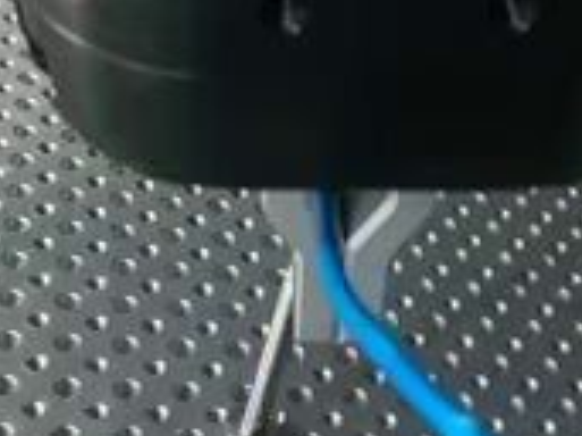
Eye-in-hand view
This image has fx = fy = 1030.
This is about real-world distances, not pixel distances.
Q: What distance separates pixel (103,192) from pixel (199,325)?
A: 7.9 centimetres
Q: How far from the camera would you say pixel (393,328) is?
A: 39.1 centimetres
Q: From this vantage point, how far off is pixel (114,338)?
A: 35.8 centimetres
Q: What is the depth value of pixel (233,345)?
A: 36.9 centimetres
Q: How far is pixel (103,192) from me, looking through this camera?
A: 41.7 centimetres
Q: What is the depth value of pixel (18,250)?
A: 38.1 centimetres
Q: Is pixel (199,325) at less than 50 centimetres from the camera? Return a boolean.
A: true
